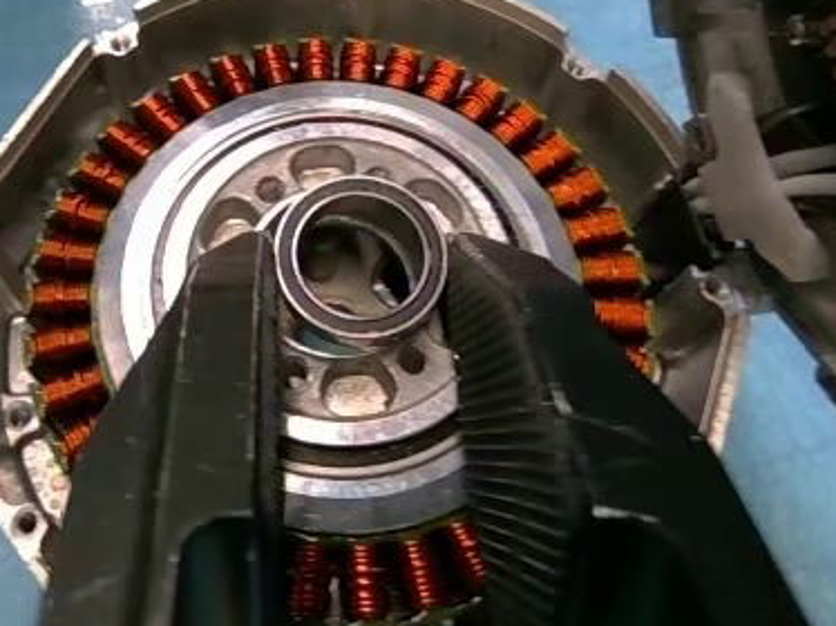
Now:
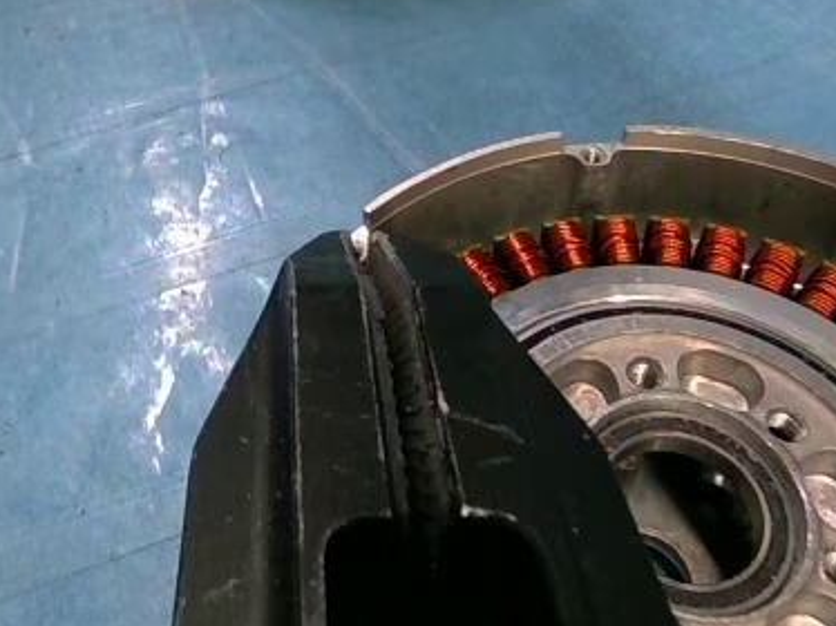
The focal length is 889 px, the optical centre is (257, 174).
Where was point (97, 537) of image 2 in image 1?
out of view
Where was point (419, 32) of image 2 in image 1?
out of view
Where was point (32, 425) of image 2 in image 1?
out of view
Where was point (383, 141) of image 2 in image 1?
out of view
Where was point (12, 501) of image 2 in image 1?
out of view
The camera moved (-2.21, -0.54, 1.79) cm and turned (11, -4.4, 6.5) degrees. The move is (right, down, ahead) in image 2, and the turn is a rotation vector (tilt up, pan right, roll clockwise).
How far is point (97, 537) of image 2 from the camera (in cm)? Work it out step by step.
Same point in image 1: out of view, so can't triangulate
Depth by eye ≈ 13.0 cm
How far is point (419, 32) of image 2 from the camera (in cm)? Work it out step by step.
Same point in image 1: out of view, so can't triangulate
Depth by eye ≈ 18.9 cm
